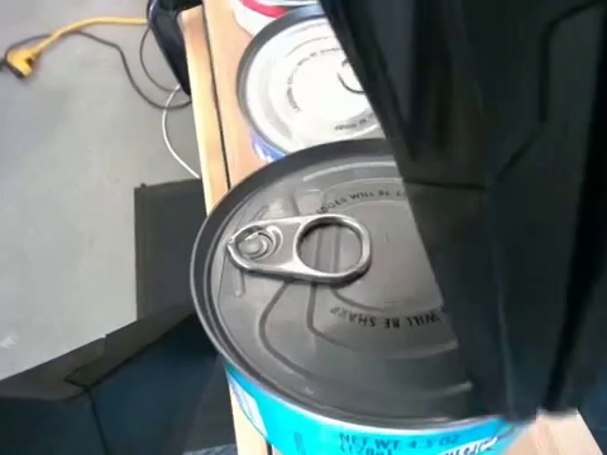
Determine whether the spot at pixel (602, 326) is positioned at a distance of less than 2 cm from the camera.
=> No
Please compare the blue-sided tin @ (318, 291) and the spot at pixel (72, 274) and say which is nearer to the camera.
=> The blue-sided tin @ (318, 291)
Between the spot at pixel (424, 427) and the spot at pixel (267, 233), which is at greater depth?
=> The spot at pixel (267, 233)
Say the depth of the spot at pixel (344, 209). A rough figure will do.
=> 10 cm
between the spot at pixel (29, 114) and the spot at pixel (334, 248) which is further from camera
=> The spot at pixel (29, 114)
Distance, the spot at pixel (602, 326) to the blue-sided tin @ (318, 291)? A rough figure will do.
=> 6 cm
